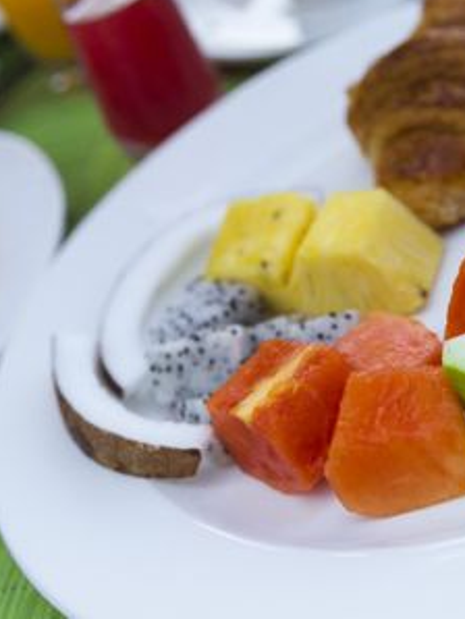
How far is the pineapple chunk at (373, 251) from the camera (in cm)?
93.6
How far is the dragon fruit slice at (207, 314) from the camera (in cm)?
94.8
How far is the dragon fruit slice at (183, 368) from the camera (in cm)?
91.9
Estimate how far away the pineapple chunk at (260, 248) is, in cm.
95.9
